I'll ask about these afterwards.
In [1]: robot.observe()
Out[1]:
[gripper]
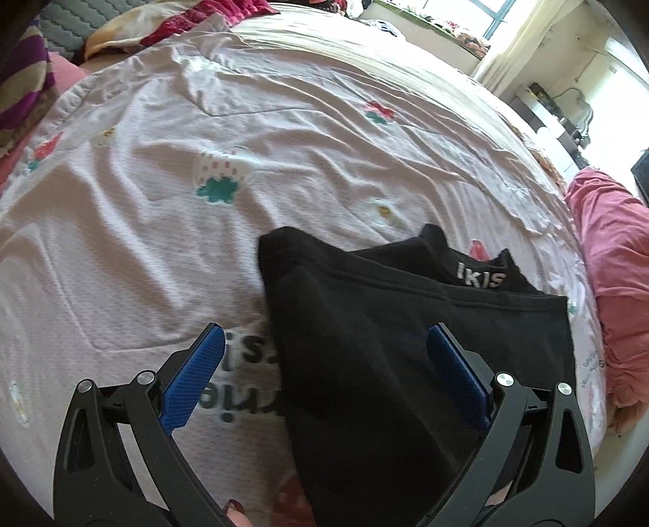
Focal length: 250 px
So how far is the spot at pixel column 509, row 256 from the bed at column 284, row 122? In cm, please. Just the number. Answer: 31.0
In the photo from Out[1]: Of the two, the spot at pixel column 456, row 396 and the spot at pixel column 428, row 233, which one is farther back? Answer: spot at pixel column 428, row 233
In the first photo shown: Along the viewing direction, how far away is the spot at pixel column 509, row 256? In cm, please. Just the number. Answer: 24.8
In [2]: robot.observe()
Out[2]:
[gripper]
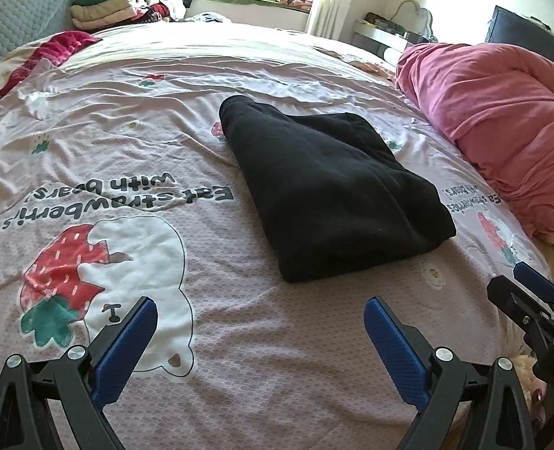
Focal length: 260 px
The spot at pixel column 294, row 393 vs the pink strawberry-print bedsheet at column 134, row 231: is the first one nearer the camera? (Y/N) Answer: Y
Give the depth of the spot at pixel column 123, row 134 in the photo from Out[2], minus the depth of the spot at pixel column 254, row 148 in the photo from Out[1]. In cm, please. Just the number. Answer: 7.6
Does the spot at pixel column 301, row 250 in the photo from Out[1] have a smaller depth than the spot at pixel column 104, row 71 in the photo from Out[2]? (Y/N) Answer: Y
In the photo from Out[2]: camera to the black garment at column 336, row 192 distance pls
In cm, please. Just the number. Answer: 18.6
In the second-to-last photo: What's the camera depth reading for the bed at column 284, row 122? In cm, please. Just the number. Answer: 24.4
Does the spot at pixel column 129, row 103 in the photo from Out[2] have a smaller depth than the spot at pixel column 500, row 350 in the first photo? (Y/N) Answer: N
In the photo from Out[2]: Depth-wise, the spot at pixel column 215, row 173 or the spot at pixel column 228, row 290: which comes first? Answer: spot at pixel column 228, row 290
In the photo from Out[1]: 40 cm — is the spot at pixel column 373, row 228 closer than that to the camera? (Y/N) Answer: Y
